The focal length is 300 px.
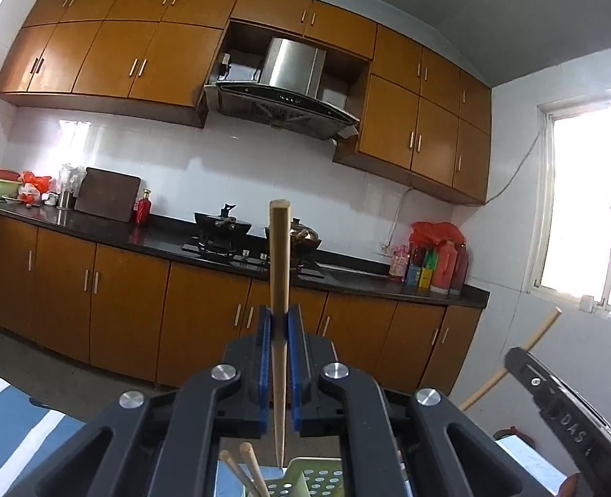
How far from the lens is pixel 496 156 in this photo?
1852 millimetres

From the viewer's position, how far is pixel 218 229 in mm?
1450

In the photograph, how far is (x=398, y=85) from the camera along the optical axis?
1.64 meters

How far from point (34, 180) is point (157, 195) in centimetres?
94.0

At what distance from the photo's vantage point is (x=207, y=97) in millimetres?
1485

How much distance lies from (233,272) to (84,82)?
4.669 ft

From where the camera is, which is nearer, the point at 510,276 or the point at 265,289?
the point at 265,289

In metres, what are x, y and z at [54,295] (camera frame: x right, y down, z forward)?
(-1.258, 0.250, 1.095)

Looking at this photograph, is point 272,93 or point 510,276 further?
point 510,276

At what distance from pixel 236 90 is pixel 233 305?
3.539 ft

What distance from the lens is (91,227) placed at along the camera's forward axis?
1.23 m

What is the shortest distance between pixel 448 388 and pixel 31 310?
267.4cm

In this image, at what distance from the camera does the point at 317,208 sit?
1984 millimetres

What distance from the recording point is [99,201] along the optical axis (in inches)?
60.48

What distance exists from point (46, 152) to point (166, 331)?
1605mm

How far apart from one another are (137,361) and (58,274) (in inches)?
23.72

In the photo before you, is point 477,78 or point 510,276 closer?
point 510,276

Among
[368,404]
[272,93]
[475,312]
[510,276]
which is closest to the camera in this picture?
[368,404]

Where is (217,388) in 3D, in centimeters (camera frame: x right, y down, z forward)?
(-2.1, 3.6, 6.7)

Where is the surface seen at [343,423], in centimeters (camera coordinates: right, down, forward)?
(1.0, 4.4, 6.5)

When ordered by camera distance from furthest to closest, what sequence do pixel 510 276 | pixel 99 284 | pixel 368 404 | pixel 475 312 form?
pixel 475 312 → pixel 510 276 → pixel 99 284 → pixel 368 404

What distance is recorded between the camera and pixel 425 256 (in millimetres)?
2080

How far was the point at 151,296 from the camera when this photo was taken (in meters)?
1.24
